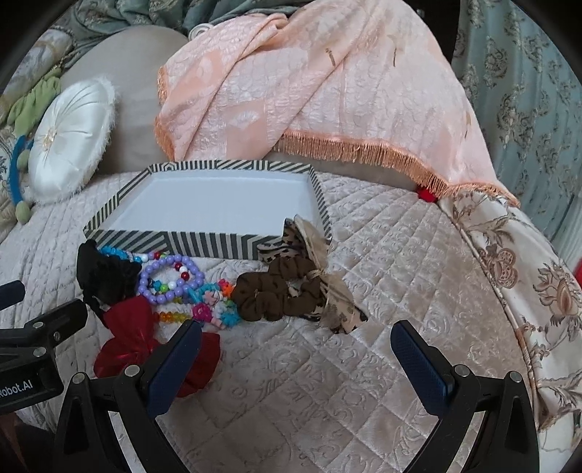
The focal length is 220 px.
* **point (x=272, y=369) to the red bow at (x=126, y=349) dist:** 117 mm
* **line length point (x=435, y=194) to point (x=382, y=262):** 385 mm
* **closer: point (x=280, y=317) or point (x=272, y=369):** point (x=272, y=369)
